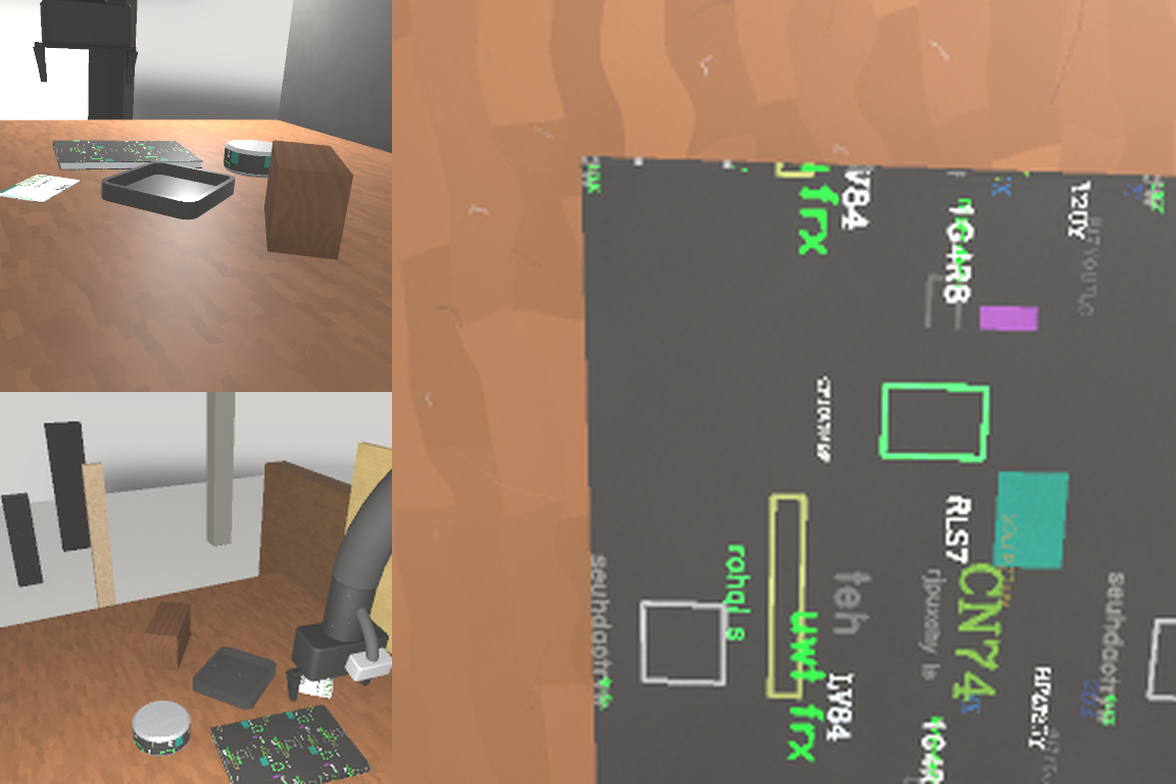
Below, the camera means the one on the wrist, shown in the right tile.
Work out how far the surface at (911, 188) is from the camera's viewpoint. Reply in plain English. From the lens, the surface at (911, 188) is about 16.1 centimeters away.
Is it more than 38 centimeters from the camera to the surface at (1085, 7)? nope
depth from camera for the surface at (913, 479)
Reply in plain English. The image puts the surface at (913, 479) at a depth of 16.8 centimeters.
